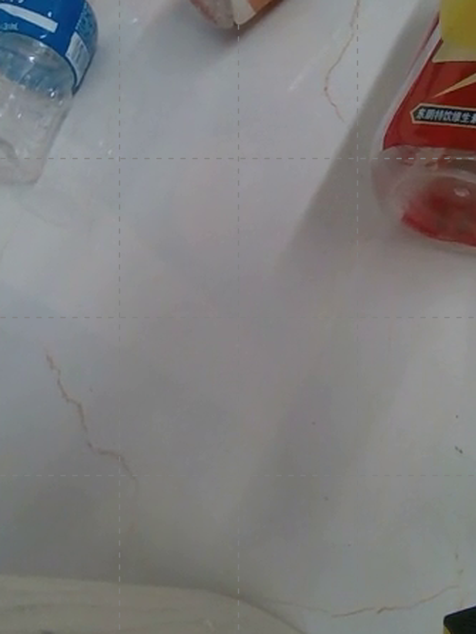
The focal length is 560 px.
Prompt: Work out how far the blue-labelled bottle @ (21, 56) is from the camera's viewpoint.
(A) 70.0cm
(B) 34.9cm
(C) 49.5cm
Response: (B)

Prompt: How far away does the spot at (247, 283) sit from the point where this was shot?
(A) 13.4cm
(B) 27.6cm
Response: (B)

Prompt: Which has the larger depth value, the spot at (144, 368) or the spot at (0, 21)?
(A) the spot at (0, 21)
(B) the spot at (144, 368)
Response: (A)

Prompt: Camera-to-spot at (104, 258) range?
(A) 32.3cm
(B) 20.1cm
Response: (A)

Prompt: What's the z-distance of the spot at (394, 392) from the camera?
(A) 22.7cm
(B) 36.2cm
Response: (A)

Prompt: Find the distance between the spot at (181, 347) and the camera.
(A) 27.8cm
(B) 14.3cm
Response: (A)

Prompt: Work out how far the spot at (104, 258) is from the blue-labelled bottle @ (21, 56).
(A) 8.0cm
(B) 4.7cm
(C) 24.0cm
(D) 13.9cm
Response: (D)

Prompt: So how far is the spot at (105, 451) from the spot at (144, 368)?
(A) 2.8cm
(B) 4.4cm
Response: (B)

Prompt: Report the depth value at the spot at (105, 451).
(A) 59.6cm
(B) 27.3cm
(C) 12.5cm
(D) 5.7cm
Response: (B)

